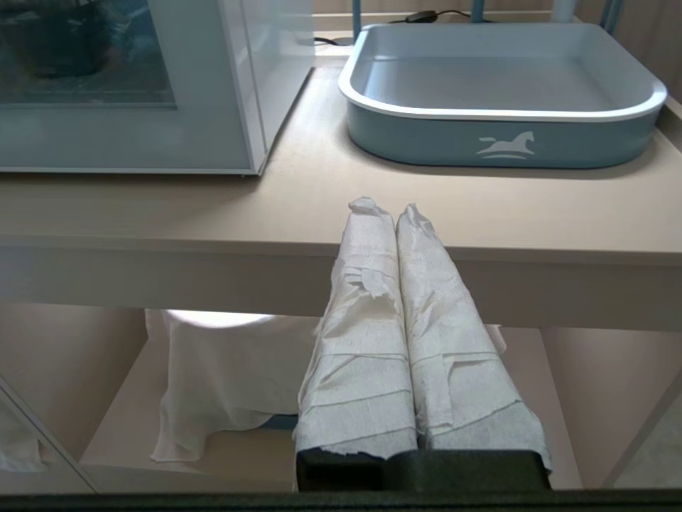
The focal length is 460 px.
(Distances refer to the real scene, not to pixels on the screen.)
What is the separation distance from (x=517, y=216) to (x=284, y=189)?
224 mm

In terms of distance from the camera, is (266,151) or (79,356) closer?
(266,151)

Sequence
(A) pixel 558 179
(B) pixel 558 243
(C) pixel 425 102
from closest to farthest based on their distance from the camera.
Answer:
(B) pixel 558 243
(A) pixel 558 179
(C) pixel 425 102

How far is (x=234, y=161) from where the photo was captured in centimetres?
45.6

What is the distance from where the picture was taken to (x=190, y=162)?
1.517 ft

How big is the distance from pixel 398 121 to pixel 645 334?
1.312 ft

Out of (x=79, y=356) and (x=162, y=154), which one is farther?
(x=79, y=356)

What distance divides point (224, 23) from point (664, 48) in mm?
924

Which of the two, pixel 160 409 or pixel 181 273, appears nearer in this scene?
pixel 181 273

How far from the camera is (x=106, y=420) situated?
33.06 inches

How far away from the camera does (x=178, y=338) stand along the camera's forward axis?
2.294 feet

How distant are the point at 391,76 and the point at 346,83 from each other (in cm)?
18.7

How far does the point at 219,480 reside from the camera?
2.503ft

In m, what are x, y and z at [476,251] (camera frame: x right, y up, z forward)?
(0.113, 0.004, 0.384)

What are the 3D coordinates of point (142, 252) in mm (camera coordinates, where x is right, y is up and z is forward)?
(-183, 4, 429)

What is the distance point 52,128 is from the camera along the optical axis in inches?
17.96

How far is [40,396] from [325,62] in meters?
0.675

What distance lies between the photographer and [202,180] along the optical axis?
481 mm

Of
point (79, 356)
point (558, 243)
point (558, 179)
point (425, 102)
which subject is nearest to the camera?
point (558, 243)

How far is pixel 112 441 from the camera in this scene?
81.0 centimetres

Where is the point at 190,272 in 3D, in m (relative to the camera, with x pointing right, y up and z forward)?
(-0.143, -0.015, 0.440)

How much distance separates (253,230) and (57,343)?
509mm

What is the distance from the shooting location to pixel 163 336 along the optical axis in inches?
31.00
